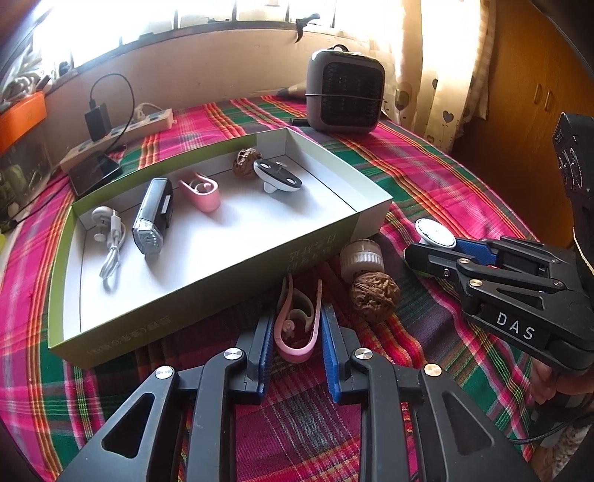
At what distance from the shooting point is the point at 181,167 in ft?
0.604

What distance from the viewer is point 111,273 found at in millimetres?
128

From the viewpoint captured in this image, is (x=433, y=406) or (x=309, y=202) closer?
(x=433, y=406)

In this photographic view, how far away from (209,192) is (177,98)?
0.449 m

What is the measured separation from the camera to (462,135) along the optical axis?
700 mm

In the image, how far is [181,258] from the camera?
0.476 ft

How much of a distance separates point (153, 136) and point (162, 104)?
0.196 meters

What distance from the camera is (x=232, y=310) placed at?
126mm

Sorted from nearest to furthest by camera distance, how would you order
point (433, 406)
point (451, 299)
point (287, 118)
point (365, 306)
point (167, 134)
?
1. point (433, 406)
2. point (365, 306)
3. point (451, 299)
4. point (167, 134)
5. point (287, 118)

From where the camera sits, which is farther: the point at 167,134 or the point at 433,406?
the point at 167,134

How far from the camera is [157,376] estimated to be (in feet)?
0.197

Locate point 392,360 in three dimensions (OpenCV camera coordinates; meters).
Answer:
(0.054, 0.061, 0.111)

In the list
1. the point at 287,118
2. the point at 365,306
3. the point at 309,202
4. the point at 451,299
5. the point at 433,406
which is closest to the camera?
the point at 433,406

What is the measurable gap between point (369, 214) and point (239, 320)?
0.104 meters

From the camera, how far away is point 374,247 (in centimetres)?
13.2

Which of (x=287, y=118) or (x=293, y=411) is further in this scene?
(x=287, y=118)

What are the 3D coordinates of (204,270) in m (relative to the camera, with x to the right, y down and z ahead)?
(-0.061, 0.012, 0.141)

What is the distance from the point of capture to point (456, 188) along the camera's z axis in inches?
9.75

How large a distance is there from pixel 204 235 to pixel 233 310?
6.6 centimetres

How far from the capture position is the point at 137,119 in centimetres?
29.4

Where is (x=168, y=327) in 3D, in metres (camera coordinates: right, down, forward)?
(-0.069, 0.041, 0.105)

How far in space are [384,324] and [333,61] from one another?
308 millimetres

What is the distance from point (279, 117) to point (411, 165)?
0.238 m
